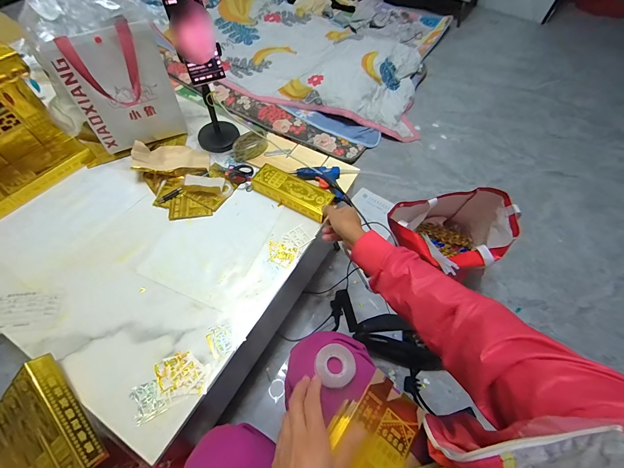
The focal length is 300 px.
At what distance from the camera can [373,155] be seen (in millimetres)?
1287

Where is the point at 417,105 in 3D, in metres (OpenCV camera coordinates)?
(0.489, -0.593, 1.393)

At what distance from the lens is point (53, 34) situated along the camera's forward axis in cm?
54.7

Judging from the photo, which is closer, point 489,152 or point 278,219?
point 278,219

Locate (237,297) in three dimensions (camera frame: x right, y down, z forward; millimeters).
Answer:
(-148, 127, 600)

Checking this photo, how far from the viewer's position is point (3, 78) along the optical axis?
55.1 cm

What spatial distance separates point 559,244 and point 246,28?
176.8cm

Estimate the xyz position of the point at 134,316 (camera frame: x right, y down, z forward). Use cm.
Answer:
(-34.0, 15.8, 57.7)

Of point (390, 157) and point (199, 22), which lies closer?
point (199, 22)

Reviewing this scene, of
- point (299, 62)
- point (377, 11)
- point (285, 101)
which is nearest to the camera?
point (285, 101)

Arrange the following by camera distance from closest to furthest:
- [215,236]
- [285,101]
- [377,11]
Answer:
1. [215,236]
2. [285,101]
3. [377,11]

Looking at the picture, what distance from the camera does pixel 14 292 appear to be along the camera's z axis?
0.59 m

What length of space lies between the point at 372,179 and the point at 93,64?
3.019 ft

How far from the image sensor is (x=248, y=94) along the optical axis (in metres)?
1.41

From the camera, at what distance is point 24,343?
1.799 feet

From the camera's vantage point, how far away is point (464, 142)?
4.195 ft

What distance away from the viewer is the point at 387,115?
52.19 inches

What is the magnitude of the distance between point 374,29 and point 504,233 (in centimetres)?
151.6

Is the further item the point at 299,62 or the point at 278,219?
the point at 299,62

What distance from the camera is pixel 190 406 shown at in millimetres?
507

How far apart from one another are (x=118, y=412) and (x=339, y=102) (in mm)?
1251

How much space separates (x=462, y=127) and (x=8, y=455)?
5.584 ft

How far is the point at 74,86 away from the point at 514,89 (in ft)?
5.77
